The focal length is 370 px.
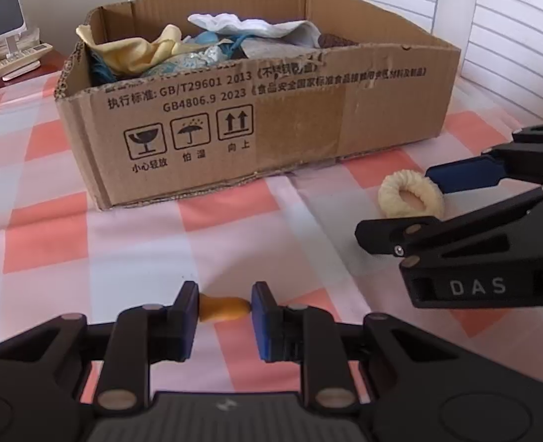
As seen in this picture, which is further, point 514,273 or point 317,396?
point 514,273

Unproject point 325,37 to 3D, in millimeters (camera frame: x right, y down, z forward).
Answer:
(51, -161, 298)

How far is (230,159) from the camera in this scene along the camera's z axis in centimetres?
20.9

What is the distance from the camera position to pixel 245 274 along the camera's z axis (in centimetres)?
18.2

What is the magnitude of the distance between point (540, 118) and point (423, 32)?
24.9 cm

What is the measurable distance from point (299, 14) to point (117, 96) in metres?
0.328

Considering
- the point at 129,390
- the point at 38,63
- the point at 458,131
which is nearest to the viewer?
the point at 129,390

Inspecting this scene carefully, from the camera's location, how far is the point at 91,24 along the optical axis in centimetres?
27.0

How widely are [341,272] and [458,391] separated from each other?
0.400ft

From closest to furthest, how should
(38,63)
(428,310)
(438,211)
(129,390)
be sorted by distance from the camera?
(129,390) → (428,310) → (438,211) → (38,63)

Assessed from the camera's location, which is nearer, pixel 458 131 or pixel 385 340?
pixel 385 340

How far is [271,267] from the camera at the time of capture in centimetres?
18.5

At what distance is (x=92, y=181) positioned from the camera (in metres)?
0.183

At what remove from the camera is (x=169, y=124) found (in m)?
0.178

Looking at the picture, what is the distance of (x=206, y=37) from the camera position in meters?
0.316

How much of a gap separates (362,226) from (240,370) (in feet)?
0.304

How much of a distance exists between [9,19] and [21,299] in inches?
23.08

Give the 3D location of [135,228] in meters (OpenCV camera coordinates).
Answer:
(-0.076, 0.005, 0.199)

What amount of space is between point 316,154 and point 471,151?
0.449 feet

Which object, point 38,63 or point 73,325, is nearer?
point 73,325

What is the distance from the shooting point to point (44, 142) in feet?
0.846

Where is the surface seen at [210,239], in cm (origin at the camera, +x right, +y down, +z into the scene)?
(-3.3, 1.0, 19.7)

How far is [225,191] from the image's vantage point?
22.3 centimetres
